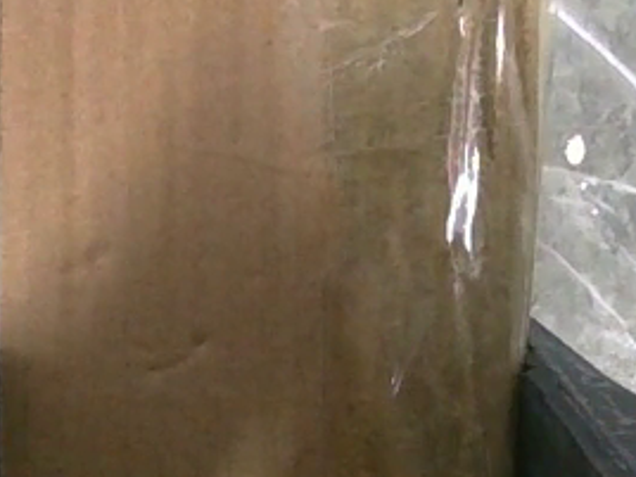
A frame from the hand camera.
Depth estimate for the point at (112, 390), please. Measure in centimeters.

11.5 centimeters.

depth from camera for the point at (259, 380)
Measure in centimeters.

11.5 centimeters.

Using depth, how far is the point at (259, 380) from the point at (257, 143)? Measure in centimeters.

2.6 centimeters.

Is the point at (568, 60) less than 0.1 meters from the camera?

No.

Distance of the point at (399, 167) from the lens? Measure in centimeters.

11.4 centimeters.

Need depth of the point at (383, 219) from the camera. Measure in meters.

0.114 meters.

